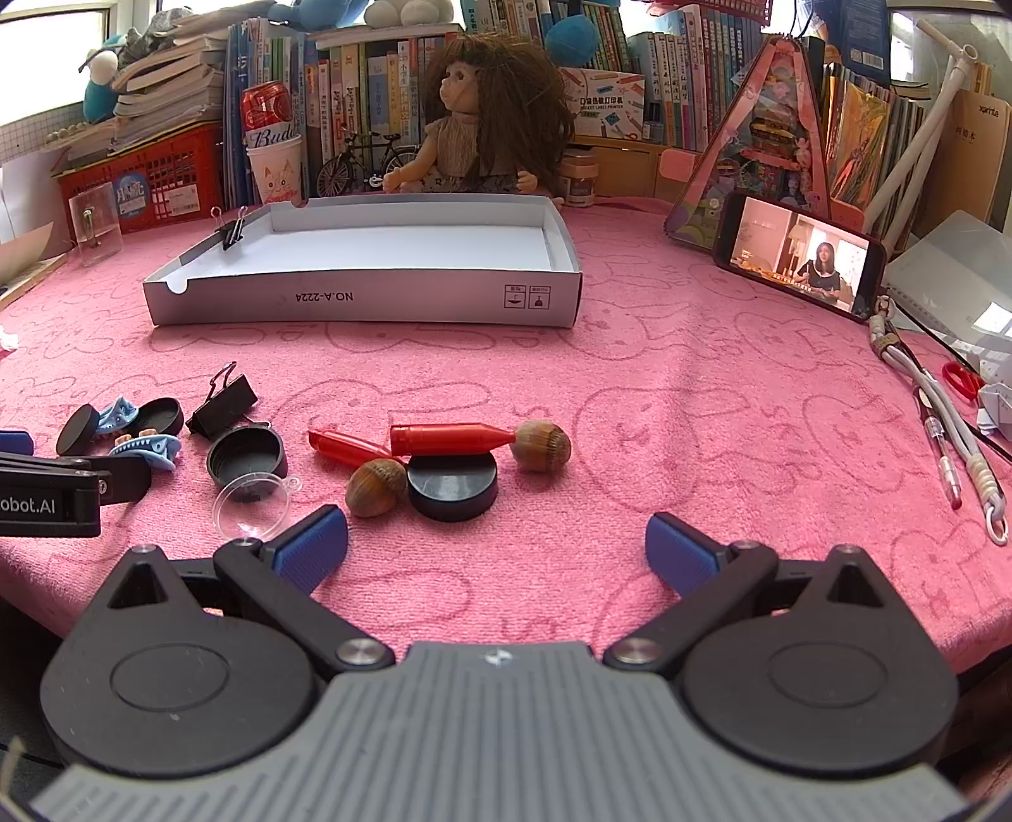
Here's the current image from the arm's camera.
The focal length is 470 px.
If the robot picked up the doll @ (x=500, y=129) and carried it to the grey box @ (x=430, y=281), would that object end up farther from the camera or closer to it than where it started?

Closer

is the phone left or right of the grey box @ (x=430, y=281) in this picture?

Right

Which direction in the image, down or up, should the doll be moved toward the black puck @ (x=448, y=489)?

Down

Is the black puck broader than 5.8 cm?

No

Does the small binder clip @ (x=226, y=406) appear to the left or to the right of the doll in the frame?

Left

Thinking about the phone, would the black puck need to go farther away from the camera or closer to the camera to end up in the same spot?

Farther

